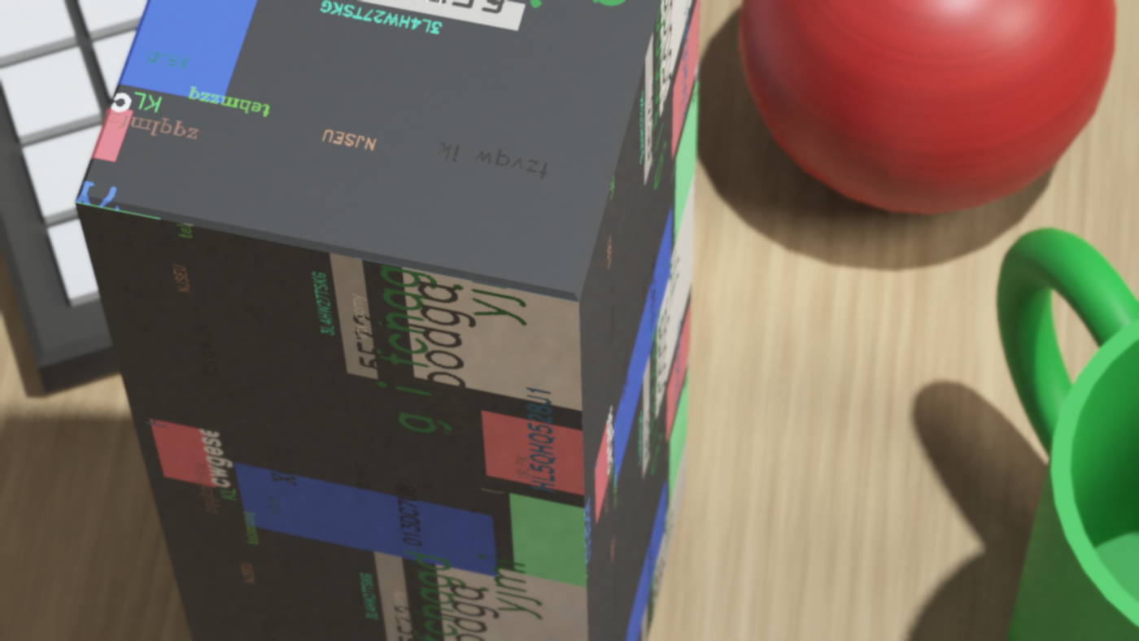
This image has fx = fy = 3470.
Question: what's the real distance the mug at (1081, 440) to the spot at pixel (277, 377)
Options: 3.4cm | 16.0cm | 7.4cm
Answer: 16.0cm

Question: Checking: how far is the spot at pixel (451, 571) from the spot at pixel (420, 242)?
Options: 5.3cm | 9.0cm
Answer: 9.0cm

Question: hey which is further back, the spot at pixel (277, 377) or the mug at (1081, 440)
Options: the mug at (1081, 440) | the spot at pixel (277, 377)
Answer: the mug at (1081, 440)

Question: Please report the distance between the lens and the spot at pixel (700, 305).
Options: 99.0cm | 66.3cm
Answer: 66.3cm

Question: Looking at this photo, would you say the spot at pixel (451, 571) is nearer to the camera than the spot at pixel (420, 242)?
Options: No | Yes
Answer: No

